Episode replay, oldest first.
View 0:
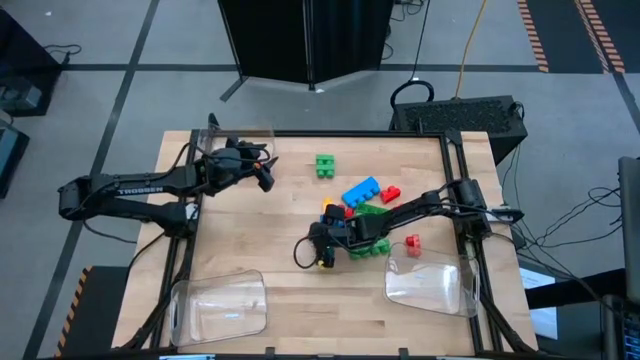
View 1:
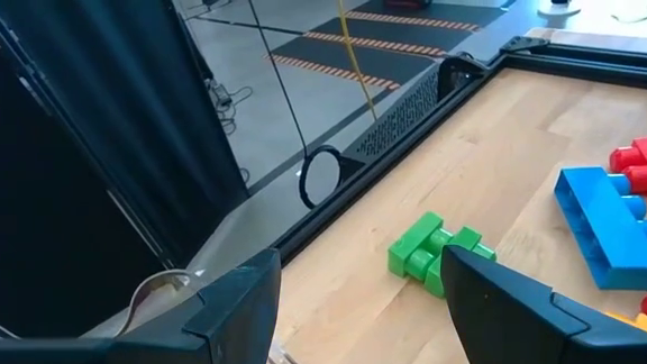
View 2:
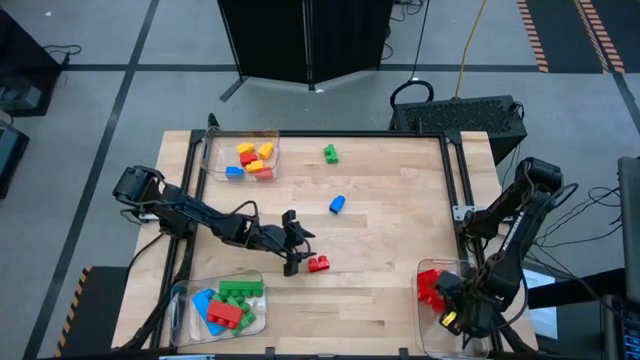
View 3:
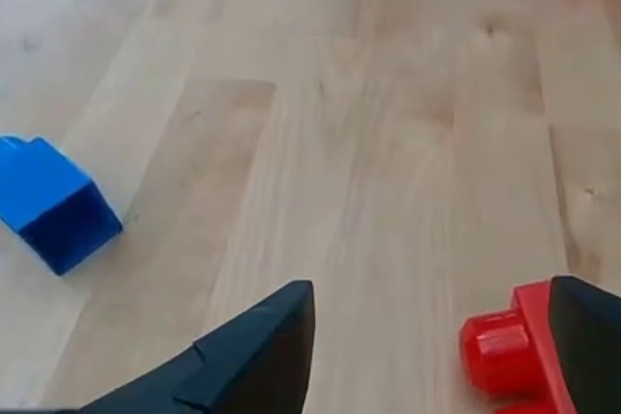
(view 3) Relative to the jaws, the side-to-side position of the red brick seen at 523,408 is 3.3 centimeters right.
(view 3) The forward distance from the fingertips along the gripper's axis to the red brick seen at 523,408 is 3.2 centimeters.
